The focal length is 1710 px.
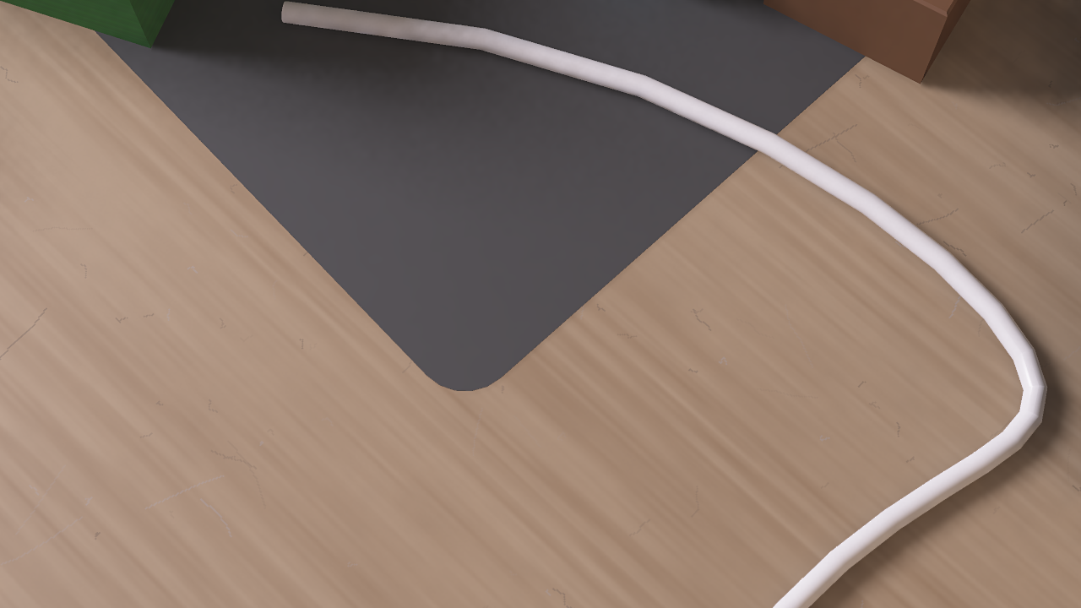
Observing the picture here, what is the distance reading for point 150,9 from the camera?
0.467 meters

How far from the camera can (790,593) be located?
41.3 cm

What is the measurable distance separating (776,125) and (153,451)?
0.186m

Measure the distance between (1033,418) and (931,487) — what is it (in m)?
0.032

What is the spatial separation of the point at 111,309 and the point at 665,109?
0.157 metres

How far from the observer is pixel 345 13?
47.2 centimetres

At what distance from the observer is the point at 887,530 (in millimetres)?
418

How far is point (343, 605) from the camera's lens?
41.8cm

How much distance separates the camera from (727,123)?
1.504 ft

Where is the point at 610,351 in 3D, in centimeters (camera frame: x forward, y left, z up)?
(44.2, -1.8, -1.2)

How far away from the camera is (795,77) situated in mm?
470

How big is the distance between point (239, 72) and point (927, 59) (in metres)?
0.187

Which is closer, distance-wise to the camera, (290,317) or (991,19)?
(290,317)

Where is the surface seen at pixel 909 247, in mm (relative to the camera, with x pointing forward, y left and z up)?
(447, -97, 15)

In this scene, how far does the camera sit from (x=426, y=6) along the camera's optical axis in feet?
1.572

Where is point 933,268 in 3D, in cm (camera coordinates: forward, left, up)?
(44.6, -10.2, 0.9)

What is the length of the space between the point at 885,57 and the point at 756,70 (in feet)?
0.115

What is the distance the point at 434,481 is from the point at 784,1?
0.164 metres

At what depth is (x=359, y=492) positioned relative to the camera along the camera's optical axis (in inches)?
16.88
